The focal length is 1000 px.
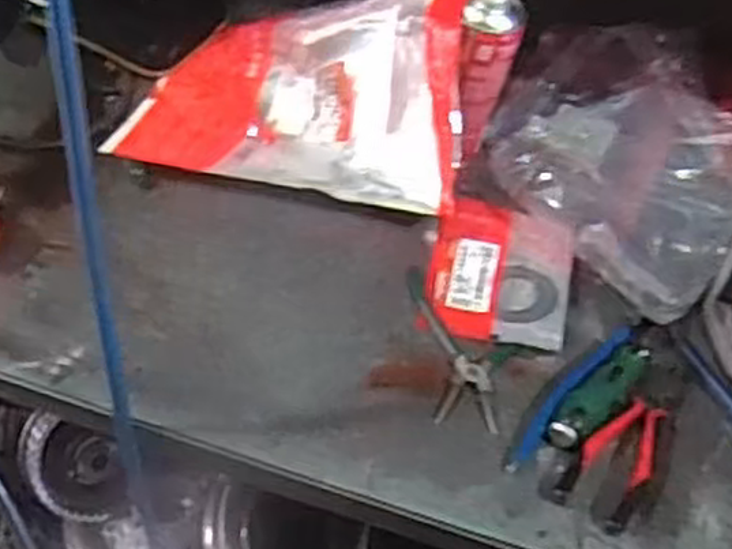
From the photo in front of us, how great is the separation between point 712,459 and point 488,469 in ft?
0.631

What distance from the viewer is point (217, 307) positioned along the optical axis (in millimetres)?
835

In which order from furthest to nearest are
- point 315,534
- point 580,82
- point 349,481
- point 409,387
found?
point 580,82
point 315,534
point 409,387
point 349,481

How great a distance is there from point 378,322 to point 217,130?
27.3 cm

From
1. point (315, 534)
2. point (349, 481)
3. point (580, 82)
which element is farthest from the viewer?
point (580, 82)

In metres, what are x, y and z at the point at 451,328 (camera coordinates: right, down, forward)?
(0.072, 0.046, 0.854)

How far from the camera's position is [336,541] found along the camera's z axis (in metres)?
0.994

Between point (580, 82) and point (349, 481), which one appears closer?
point (349, 481)

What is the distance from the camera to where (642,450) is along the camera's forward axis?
2.524ft

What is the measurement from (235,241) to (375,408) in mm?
207

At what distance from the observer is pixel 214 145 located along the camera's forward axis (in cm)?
95.0

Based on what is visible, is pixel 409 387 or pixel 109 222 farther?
pixel 109 222

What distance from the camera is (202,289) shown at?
0.848 m

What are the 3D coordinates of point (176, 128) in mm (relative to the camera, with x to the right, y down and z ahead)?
(-185, -143, 966)

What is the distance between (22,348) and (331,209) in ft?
0.976

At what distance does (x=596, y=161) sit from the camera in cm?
101.7

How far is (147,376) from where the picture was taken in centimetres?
76.1

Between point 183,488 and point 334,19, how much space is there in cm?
50.3

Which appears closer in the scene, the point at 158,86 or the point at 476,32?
the point at 476,32

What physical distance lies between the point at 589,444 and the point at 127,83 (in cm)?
59.6

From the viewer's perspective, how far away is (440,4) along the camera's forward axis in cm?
89.3

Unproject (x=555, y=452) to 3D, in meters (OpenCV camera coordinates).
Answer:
(0.144, 0.137, 0.776)

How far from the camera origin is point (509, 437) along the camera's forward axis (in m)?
0.779
